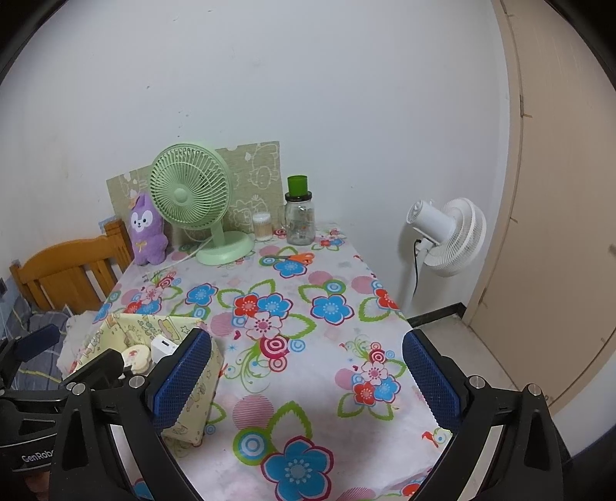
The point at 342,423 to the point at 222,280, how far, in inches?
about 16 in

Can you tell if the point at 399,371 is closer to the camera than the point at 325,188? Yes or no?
yes

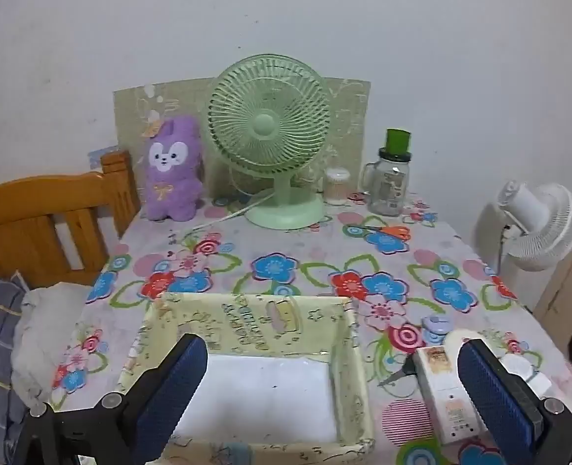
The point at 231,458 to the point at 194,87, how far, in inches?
about 26 in

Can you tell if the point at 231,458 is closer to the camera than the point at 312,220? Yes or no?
yes

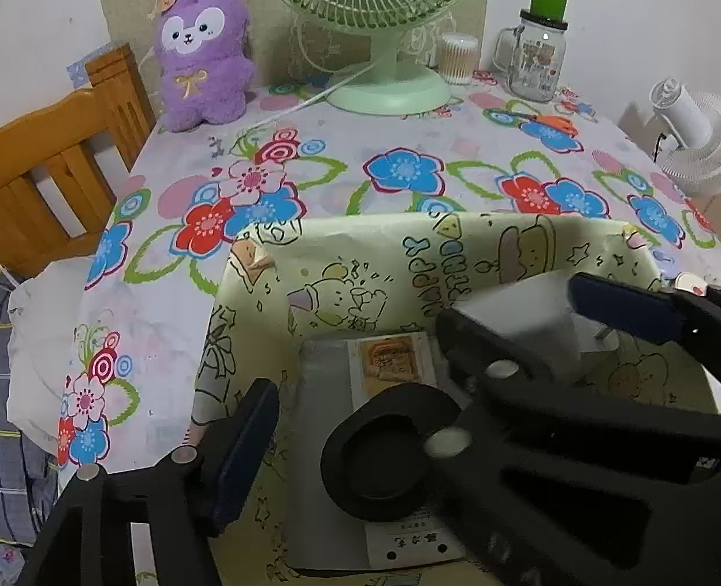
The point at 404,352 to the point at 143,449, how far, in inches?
about 7 in

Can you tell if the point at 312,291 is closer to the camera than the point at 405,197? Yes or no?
yes

